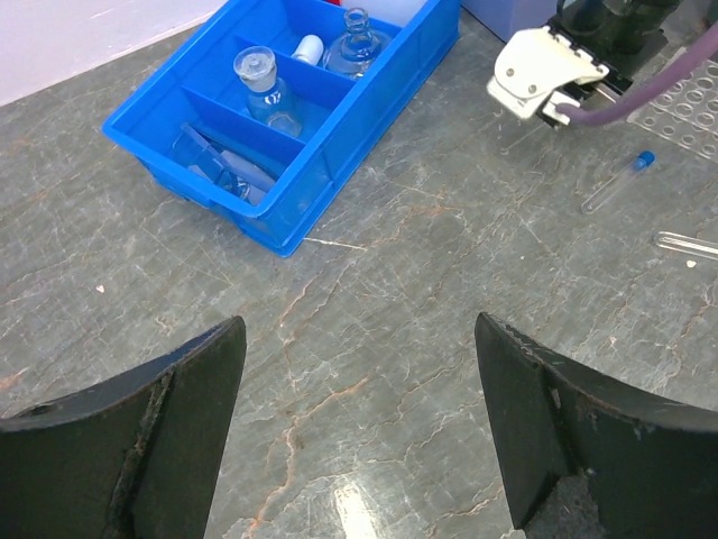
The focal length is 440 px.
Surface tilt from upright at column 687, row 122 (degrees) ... 84
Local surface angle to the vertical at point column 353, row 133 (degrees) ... 3
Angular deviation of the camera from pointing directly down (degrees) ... 26
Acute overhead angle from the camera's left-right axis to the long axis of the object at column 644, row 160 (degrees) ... 36
